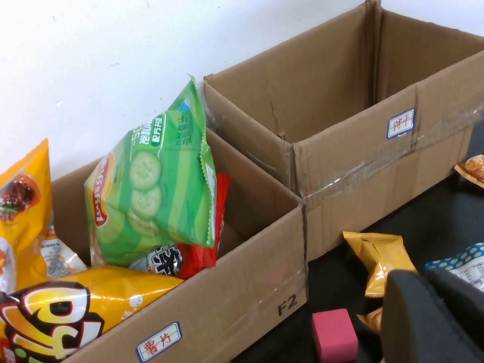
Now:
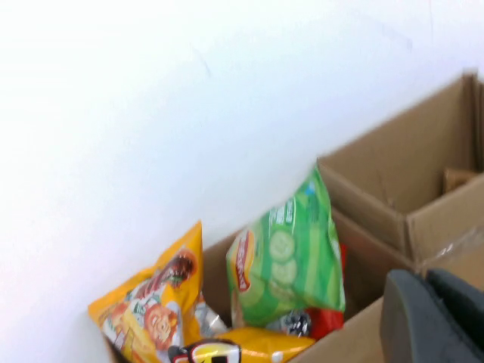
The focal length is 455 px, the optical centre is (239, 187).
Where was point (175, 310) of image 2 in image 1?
[3, 248]
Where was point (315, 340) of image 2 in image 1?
[183, 280]
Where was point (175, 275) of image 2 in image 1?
[7, 205]
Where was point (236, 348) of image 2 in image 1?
[83, 292]
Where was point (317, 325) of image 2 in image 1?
[188, 263]
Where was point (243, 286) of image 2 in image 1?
[99, 218]
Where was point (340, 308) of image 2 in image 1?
[208, 244]
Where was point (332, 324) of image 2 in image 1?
[203, 262]
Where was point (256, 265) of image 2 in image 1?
[114, 193]
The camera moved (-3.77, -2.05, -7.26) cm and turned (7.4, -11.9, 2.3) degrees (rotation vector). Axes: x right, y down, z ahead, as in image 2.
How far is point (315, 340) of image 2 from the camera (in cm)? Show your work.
Match in image 1: (183, 280)
Lens distortion: small
With the camera's turn undone = (183, 280) rotated by (-7.4, 11.9, -2.3) degrees = (283, 343)
Parallax in x = 283 - 315 = -32 px
Pixels from centre = 283 - 239 = 44 px
Depth = (focal length * move right - pixels from centre * move ahead) / parallax = (455 * (-3.77) - 44 * (-7.26)) / (-32) = (-1715.35 - (-319.44)) / (-32) = -1395.91 / (-32) = 43.6 cm
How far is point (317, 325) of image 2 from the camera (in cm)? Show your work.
Match in image 1: (188, 263)
Lens distortion: small
With the camera's turn undone = (188, 263) rotated by (-7.4, 11.9, -2.3) degrees = (287, 325)
Parallax in x = 287 - 317 = -30 px
Pixels from centre = 287 - 239 = 48 px
Depth = (focal length * move right - pixels from centre * move ahead) / parallax = (455 * (-3.77) - 48 * (-7.26)) / (-30) = (-1715.35 - (-348.48)) / (-30) = -1366.87 / (-30) = 45.6 cm
